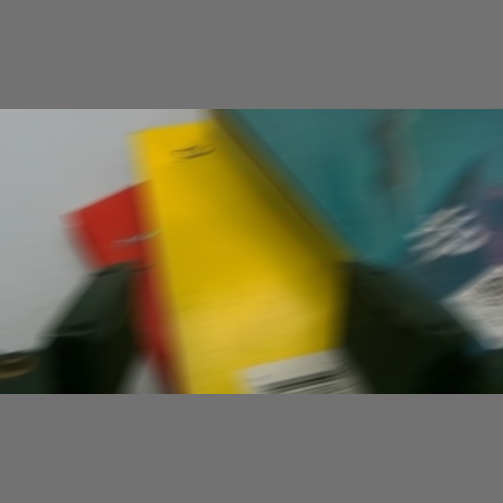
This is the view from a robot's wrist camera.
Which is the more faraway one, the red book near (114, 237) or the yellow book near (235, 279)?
red book
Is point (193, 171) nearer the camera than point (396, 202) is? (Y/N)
N
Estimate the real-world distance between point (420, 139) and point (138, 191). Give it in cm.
9.9
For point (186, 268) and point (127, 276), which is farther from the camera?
point (186, 268)
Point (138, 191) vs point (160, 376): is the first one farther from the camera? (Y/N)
Y
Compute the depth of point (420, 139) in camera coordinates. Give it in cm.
10.0
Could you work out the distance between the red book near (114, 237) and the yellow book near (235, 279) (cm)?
5.2
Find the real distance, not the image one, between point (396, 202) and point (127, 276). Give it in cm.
6.4
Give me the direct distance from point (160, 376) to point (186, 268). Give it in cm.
3.8
